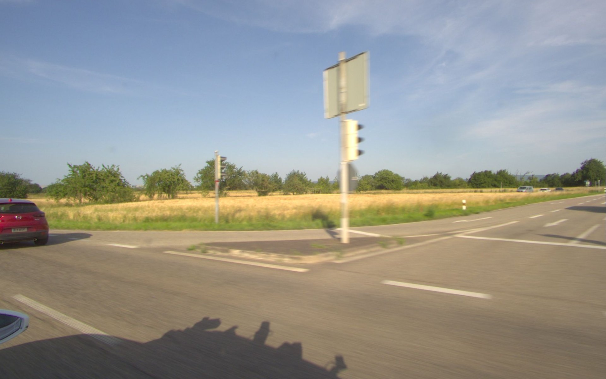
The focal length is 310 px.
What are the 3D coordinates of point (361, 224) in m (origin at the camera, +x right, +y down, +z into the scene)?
(3.14, 1.48, 16.62)

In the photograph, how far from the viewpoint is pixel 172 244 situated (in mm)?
10200

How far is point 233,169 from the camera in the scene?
55.2 metres

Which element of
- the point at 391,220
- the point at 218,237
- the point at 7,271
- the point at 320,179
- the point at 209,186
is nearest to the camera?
the point at 7,271

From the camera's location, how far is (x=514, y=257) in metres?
7.52

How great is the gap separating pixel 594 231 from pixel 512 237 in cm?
437

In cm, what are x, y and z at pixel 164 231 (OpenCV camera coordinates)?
(-625, 158, 1399)

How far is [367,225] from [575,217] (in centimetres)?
1309

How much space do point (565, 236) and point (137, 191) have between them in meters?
43.7

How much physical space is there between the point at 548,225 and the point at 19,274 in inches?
762

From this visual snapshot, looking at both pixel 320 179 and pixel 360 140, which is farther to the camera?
pixel 320 179

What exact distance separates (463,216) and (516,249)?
14161 millimetres

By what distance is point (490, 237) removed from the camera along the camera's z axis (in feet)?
36.7

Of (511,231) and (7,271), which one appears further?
(511,231)

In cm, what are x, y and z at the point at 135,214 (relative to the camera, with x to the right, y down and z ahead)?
(-964, 108, 1782)

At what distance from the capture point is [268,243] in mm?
8974

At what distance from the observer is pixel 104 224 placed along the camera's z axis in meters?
16.1

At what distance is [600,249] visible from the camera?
27.8ft

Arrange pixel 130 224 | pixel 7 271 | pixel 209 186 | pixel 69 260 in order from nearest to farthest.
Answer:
pixel 7 271 < pixel 69 260 < pixel 130 224 < pixel 209 186

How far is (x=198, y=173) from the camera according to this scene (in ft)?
182

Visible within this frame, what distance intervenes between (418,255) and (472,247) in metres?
2.19

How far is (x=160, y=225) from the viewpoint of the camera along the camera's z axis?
14.7 m
